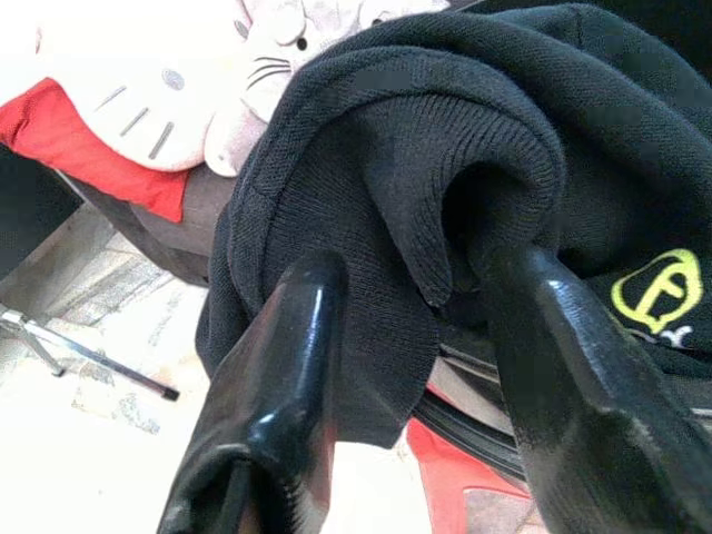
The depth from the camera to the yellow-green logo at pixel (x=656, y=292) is 0.11 meters.
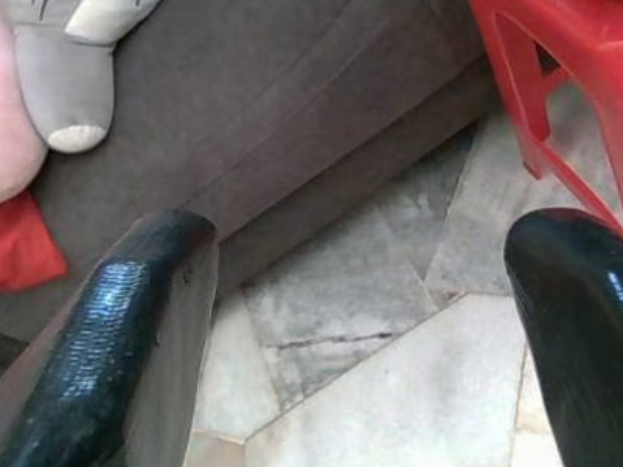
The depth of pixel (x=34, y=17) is 0.65 meters.
